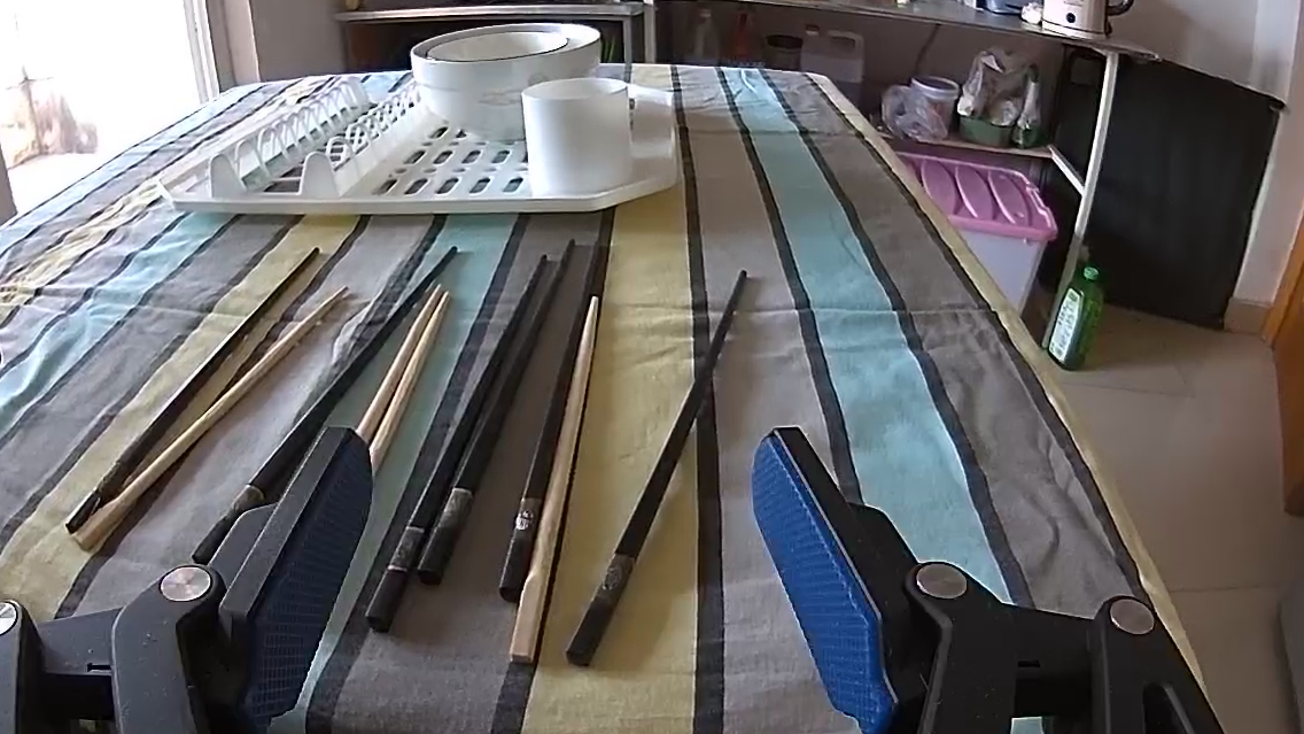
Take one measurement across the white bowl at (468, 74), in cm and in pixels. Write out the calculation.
Real size: about 13.3 cm
Edges: (419, 93), (590, 73)
Size in the image = sqrt((590 - 419)^2 + (93 - 73)^2) = 172 px
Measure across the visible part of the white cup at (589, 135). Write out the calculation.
Real size: about 6.5 cm
Edges: (527, 141), (631, 132)
Size in the image = sqrt((631 - 527)^2 + (141 - 132)^2) = 104 px
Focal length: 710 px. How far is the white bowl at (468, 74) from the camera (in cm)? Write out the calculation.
Depth = focal length * real size / size in the image = 710 * 13.3 / 172 = 54.9 cm
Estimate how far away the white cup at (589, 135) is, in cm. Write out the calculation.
Depth = focal length * real size / size in the image = 710 * 6.5 / 104 = 44.4 cm
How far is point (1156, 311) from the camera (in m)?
1.423
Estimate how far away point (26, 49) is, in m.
2.665
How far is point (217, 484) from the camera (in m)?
0.238
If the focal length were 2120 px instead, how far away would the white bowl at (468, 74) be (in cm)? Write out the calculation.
Depth = focal length * real size / size in the image = 2120 * 13.3 / 172 = 163.9 cm
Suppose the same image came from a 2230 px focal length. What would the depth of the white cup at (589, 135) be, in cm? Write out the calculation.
Depth = focal length * real size / size in the image = 2230 * 6.5 / 104 = 139.4 cm
